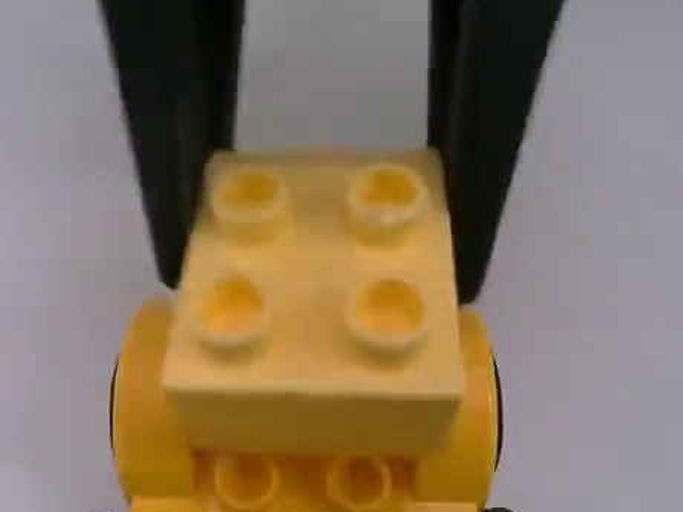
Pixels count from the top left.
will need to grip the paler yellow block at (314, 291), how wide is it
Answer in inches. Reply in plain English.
The width across the paler yellow block at (314, 291) works out to 1.4 inches.
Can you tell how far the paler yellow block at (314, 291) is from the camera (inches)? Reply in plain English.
The distance from the camera to the paler yellow block at (314, 291) is 2.7 inches.
